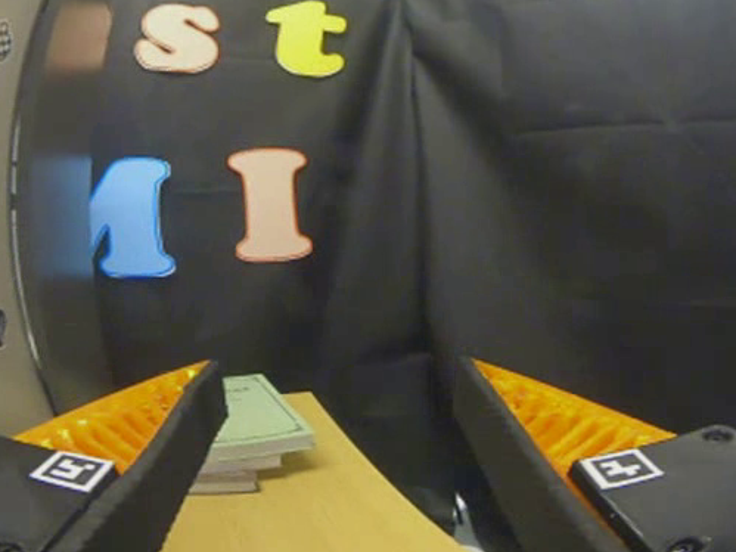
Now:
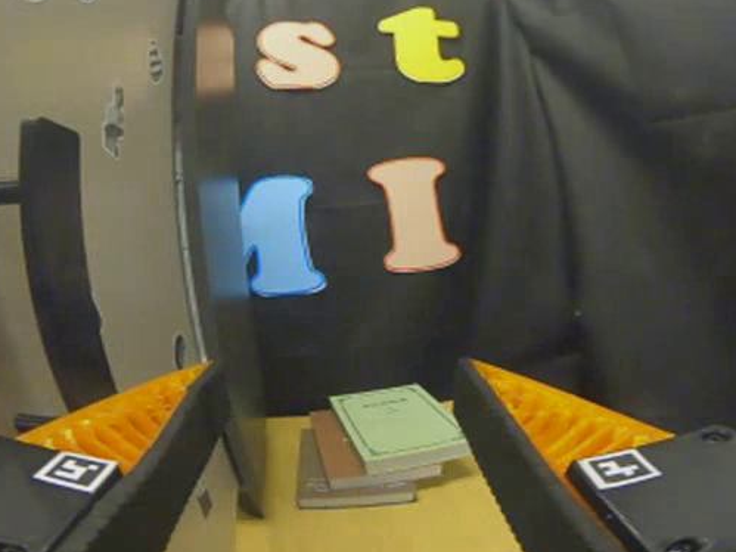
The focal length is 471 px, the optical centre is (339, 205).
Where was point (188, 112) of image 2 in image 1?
[31, 92]
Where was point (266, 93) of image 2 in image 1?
[138, 74]
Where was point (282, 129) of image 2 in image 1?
[148, 110]
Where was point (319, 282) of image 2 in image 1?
[168, 266]
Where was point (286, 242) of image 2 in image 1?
[139, 224]
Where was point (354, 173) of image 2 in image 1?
[215, 160]
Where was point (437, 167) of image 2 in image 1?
[298, 160]
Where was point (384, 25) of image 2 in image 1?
[272, 16]
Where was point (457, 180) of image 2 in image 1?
[318, 174]
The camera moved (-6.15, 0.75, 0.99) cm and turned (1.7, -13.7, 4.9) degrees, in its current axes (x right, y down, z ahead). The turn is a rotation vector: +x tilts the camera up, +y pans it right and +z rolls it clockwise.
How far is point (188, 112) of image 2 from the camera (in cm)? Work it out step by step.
Match in image 1: (31, 92)
Lens distortion: too large to triangulate
Estimated depth ≈ 39.4 cm
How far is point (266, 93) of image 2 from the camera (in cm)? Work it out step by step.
Match in image 1: (138, 74)
Lens distortion: too large to triangulate
Estimated depth ≈ 94.8 cm
